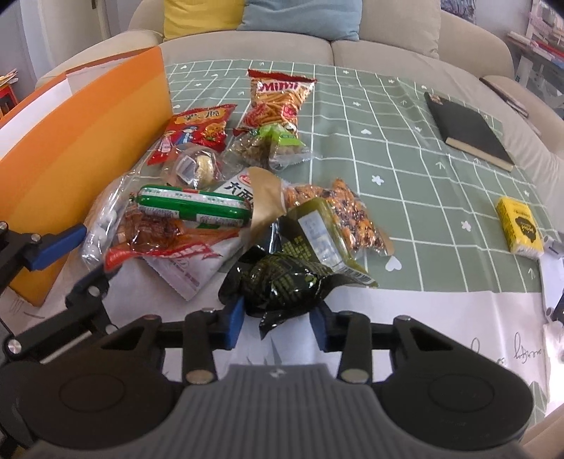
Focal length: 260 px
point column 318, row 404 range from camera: 0.047 m
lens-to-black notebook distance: 0.341 m
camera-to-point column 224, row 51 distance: 0.567 m
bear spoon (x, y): bear spoon not found
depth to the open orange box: 0.181 m
